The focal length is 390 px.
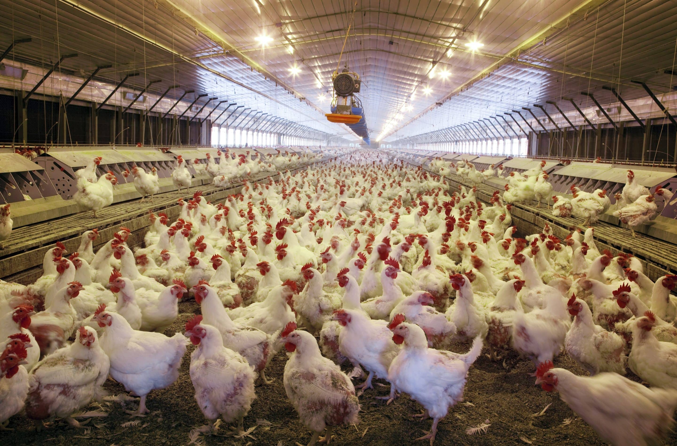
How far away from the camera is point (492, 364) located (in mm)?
3996

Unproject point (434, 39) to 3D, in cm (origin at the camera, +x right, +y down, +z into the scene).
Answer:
(292, -559, 1176)

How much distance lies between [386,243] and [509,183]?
721 cm

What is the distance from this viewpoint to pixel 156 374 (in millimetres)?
3006

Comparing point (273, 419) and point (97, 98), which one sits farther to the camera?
point (97, 98)

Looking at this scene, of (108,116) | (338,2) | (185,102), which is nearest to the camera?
(338,2)

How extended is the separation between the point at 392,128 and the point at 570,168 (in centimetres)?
4063

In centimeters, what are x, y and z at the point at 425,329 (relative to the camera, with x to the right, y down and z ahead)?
(83, 102, 369)

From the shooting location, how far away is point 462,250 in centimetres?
601

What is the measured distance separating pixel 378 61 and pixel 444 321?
1508 cm

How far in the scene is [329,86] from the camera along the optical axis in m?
20.7

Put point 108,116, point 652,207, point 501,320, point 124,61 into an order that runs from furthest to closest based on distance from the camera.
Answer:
point 108,116 → point 124,61 → point 652,207 → point 501,320

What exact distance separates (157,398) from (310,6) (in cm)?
965

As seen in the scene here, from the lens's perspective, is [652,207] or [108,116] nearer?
[652,207]

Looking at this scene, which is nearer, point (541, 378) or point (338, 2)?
point (541, 378)

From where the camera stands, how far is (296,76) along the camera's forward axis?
17922mm

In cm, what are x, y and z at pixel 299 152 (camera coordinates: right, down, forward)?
(-286, -523, 2856)

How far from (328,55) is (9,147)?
10.4 metres

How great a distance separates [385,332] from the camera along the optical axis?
3.37 meters

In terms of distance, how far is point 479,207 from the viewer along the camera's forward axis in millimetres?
8781

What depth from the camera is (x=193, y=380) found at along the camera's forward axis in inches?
110

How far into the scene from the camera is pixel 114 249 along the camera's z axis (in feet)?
14.8

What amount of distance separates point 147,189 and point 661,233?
31.3 ft
